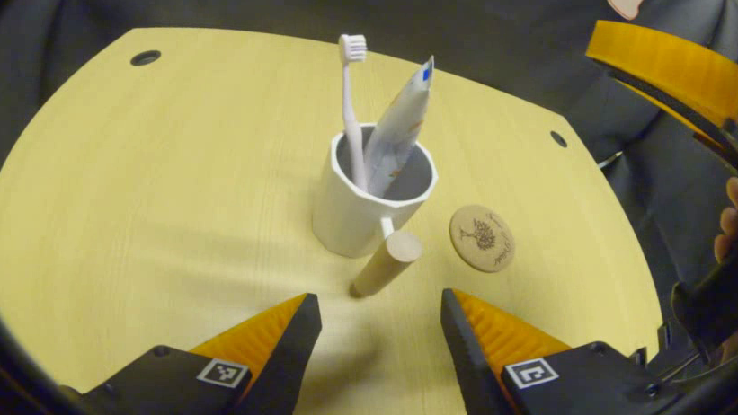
**Measure how far the point at (470, 348) and the point at (285, 286) are from each other. (in millimeters) Roughly is fine. Just the number.**
186

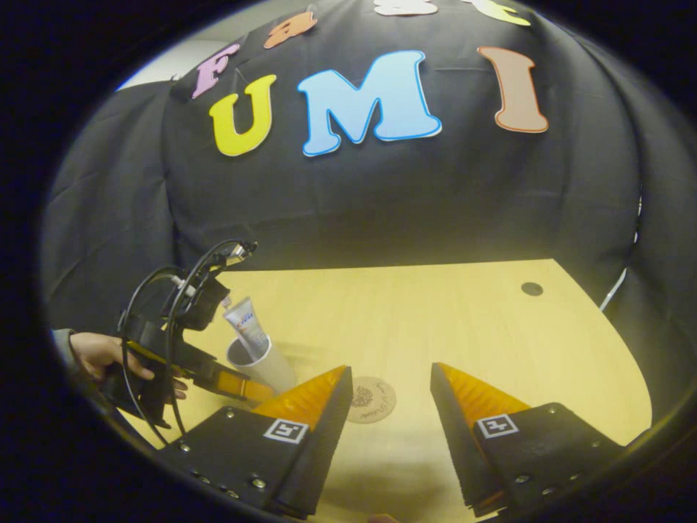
**Measure how far the point at (309, 104) and the point at (465, 286) are from each other. (in millimeters) Roughly is fine. Just the number.**
672

